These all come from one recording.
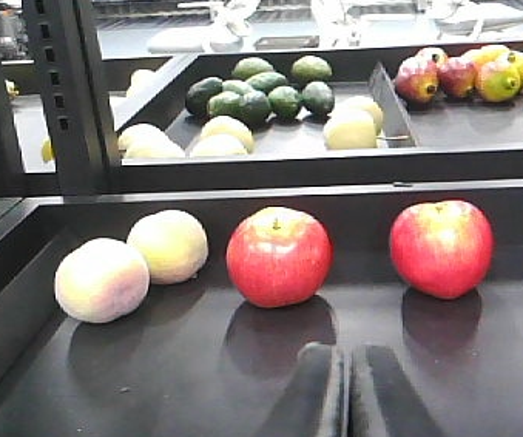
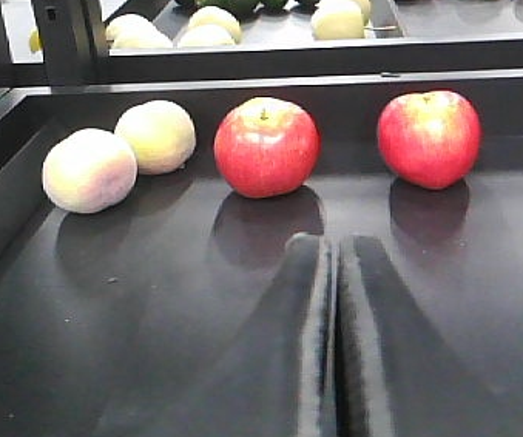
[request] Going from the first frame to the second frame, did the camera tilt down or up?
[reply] Down.
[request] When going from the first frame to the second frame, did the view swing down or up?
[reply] Down.
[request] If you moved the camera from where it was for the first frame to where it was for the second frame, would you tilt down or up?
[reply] Down.
